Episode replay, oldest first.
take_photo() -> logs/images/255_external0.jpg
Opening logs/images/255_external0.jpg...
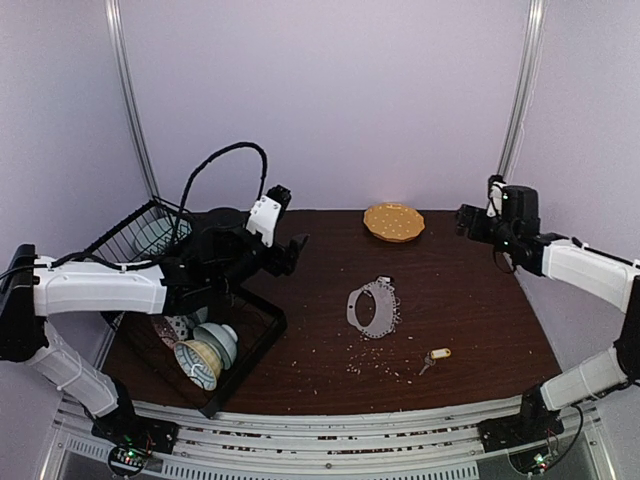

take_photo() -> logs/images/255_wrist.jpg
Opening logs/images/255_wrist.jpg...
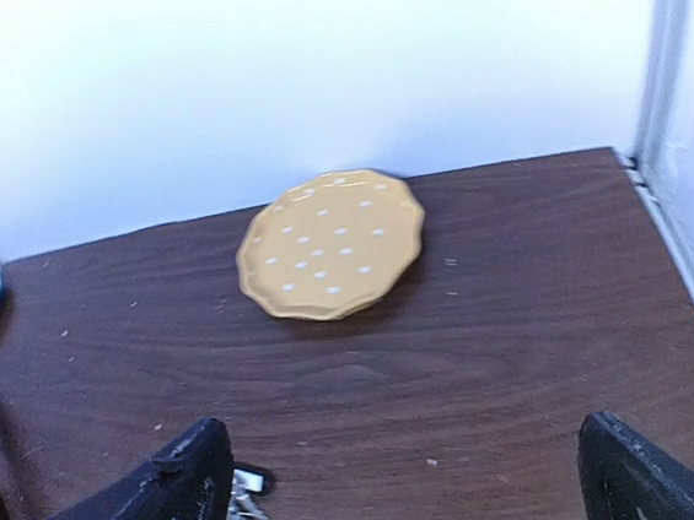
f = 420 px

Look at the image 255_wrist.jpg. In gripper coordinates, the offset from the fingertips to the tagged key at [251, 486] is 0.122 m left, 0.222 m down and 0.109 m forward.
